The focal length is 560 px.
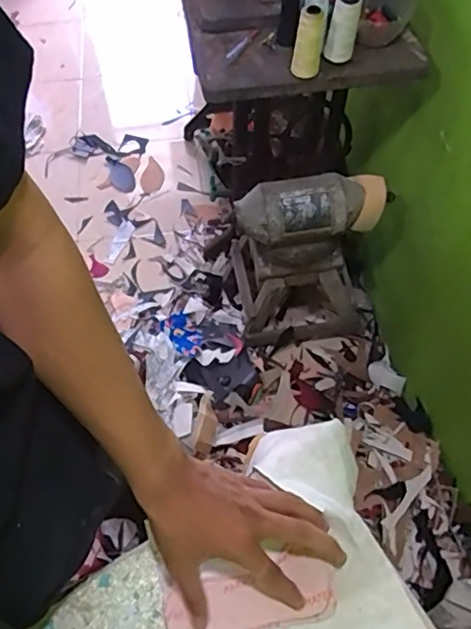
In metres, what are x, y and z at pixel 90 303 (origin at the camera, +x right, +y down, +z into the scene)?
(-0.103, -0.009, 0.393)

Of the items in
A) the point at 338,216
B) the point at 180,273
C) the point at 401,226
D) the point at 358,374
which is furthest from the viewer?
the point at 180,273

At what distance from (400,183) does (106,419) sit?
990 mm

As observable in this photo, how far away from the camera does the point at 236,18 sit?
3.267 ft

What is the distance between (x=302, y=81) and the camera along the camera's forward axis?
3.069ft

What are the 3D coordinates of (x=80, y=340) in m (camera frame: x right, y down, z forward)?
(-0.109, 0.018, 0.393)

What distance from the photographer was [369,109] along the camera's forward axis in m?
1.285

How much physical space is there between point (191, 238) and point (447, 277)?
0.789 m

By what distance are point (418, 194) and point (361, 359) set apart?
1.577 feet

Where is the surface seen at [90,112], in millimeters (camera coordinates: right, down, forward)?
(-560, -784, 2072)

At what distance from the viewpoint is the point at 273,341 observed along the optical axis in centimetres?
146.7

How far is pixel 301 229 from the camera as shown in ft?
3.639

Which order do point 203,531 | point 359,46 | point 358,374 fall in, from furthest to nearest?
point 358,374 > point 359,46 > point 203,531

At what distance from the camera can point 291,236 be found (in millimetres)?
1118

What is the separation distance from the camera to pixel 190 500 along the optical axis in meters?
0.481

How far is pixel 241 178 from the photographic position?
1513 millimetres

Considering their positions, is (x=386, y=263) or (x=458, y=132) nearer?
(x=458, y=132)

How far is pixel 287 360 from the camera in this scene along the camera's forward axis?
1.530 metres

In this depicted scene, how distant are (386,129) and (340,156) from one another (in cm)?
21.3

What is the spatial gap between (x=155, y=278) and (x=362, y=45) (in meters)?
0.876

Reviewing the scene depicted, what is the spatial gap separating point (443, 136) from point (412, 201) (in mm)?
187

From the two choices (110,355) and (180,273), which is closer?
(110,355)

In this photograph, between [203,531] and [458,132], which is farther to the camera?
[458,132]
